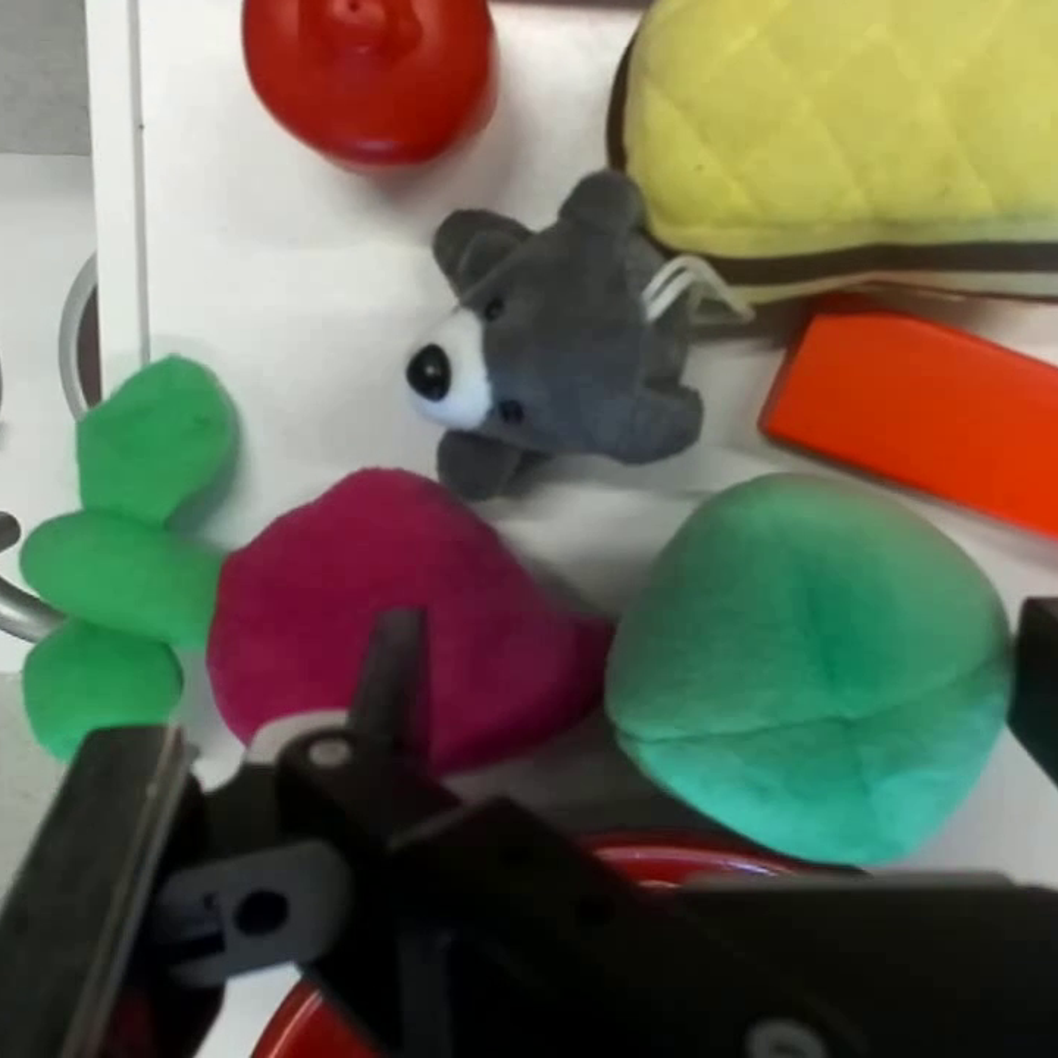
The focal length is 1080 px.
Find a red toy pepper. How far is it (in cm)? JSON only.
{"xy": [373, 72], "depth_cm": 16.3}
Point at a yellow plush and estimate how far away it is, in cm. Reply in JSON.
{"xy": [916, 125], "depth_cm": 15.4}
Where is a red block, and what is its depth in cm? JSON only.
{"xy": [1041, 448], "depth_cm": 19.4}
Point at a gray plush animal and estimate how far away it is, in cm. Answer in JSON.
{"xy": [572, 346], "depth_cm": 16.1}
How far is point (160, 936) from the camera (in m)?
0.09
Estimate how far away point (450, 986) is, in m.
0.10
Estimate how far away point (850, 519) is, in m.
0.17
